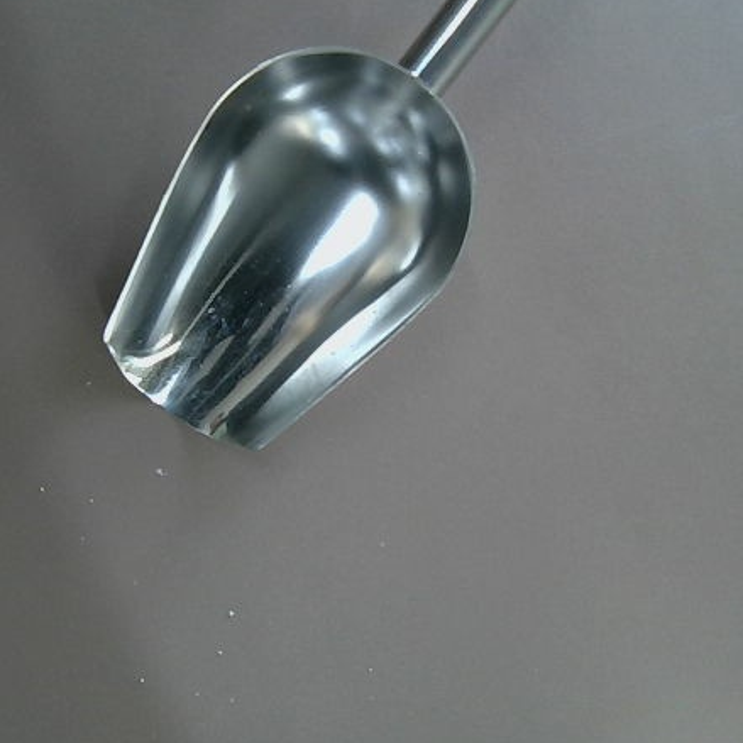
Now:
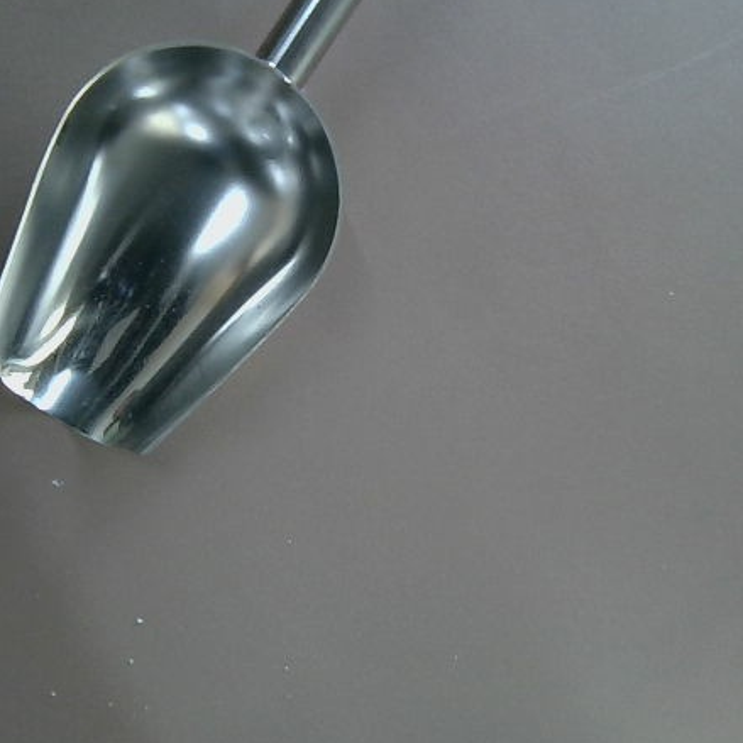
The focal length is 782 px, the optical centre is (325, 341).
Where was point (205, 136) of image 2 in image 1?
[337, 142]
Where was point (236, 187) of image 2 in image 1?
[361, 194]
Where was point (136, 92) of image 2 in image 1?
[276, 95]
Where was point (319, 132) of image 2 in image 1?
[454, 144]
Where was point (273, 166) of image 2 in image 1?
[399, 176]
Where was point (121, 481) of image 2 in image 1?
[222, 475]
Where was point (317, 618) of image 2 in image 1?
[402, 623]
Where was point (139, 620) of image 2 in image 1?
[231, 612]
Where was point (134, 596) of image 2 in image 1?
[227, 589]
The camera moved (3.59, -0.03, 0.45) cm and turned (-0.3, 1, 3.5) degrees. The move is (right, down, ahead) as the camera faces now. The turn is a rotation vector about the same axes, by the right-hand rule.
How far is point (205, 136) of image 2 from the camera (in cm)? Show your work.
Same point in image 1: (337, 142)
Lens distortion: small
Corrected for the turn = (337, 142) rotated by (0.3, -1, -3.5) degrees = (311, 138)
Shift in x = 311 - 205 = 106 px
Pixels from centre = 311 - 325 = -14 px
Depth = (focal length * move right - pixels from centre * move ahead) / shift = (782 * 3.59 - (-14) * 0.45) / 106 = (2807.38 - (-6.3)) / 106 = 2813.68 / 106 = 26.5 cm
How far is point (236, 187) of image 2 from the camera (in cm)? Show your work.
Same point in image 1: (361, 194)
Lens distortion: small
Corrected for the turn = (361, 194) rotated by (0.3, -1, -3.5) degrees = (338, 188)
Shift in x = 338 - 236 = 102 px
Pixels from centre = 338 - 325 = 13 px
Depth = (focal length * move right - pixels from centre * move ahead) / shift = (782 * 3.59 - 13 * 0.45) / 102 = (2807.38 - 5.85) / 102 = 2801.53 / 102 = 27.5 cm
